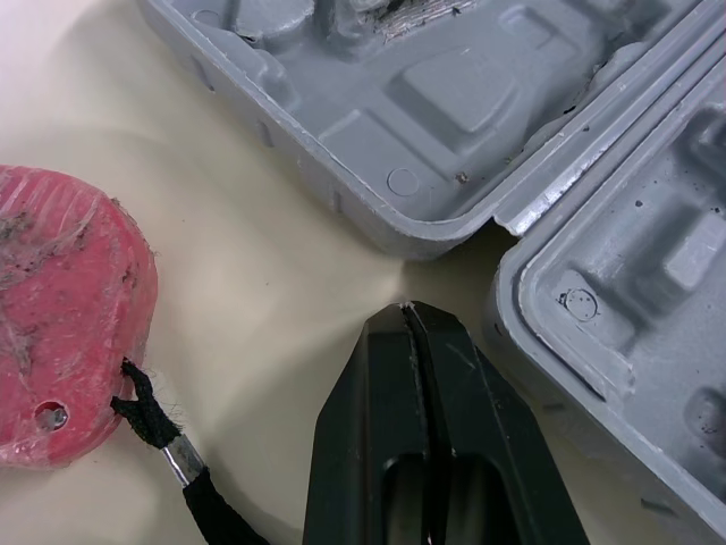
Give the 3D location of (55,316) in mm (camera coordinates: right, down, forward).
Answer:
(-56, 7, 79)

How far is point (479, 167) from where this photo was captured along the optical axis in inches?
4.13

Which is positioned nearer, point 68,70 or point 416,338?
point 416,338

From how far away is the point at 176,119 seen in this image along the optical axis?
10.9cm

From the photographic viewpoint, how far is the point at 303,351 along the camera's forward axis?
93 mm

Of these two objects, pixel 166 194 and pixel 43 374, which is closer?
pixel 43 374

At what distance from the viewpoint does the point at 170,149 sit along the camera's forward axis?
107 millimetres

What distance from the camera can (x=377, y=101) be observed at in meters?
0.112

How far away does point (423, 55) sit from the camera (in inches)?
4.63

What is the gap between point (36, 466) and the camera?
7.4cm

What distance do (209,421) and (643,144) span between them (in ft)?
0.360

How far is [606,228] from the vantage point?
96mm

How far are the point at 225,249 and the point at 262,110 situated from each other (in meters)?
0.031

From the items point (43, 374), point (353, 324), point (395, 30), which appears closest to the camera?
point (43, 374)

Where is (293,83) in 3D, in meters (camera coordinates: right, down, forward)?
(-0.019, -0.048, 0.111)

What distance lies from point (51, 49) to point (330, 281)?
96 millimetres

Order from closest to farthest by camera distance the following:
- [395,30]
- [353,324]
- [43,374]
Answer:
[43,374] → [353,324] → [395,30]

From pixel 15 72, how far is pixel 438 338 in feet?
0.406

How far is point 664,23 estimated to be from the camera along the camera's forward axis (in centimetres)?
11.9

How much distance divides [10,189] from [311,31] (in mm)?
78

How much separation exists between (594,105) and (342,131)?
5.9cm

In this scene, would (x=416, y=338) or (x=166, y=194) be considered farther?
(x=166, y=194)

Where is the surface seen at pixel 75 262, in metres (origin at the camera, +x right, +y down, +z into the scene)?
(-0.055, -0.003, 0.083)
